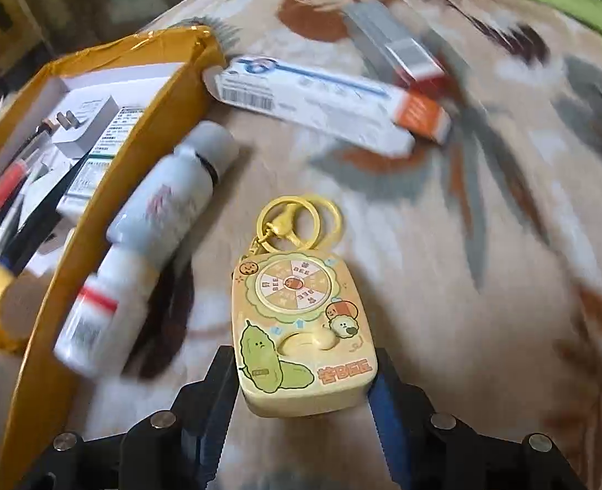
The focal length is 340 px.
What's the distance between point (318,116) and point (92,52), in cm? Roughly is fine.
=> 24
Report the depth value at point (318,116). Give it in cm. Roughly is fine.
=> 18
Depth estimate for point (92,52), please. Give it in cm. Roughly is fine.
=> 24
